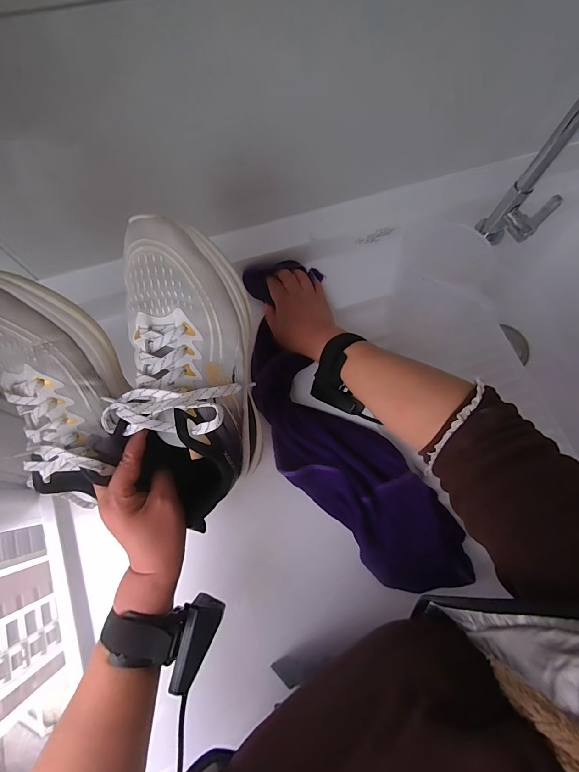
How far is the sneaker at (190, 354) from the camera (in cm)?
31.9
